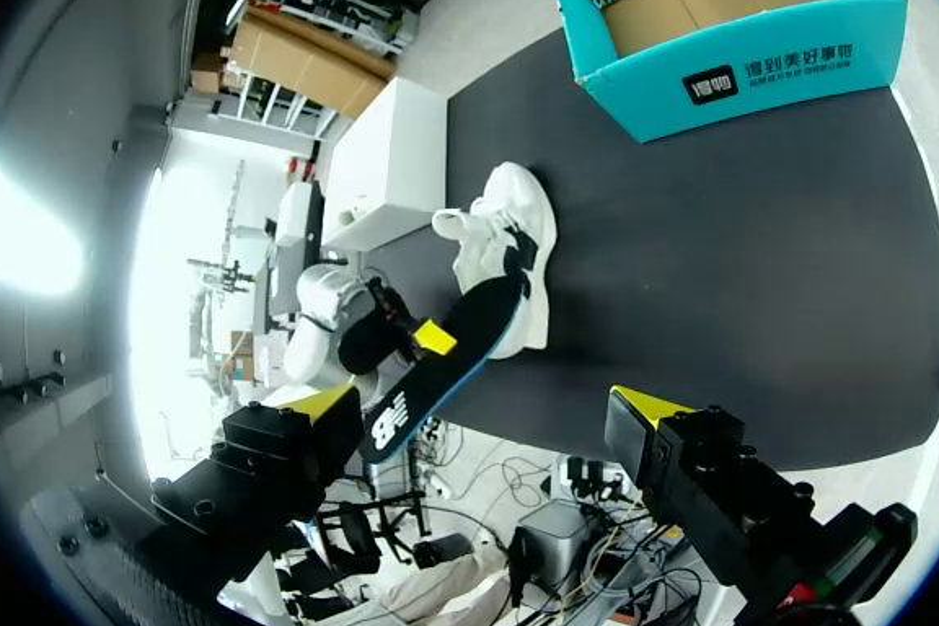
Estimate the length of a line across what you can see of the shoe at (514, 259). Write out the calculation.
Real size ≈ 14.6 cm
Edges: (459, 283), (555, 242)
Size in pixels = √((555 − 459)² + (283 − 242)²) = 104 px
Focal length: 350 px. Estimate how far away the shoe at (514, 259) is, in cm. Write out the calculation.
Distance from the camera = focal length × real size ÷ size in pixels = 350 × 14.6 ÷ 104 = 49.1 cm
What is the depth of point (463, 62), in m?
2.160
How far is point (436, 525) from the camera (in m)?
1.777
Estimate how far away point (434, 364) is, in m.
0.342
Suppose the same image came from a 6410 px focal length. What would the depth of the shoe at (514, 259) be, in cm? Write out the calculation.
Distance from the camera = focal length × real size ÷ size in pixels = 6410 × 14.6 ÷ 104 = 899.9 cm
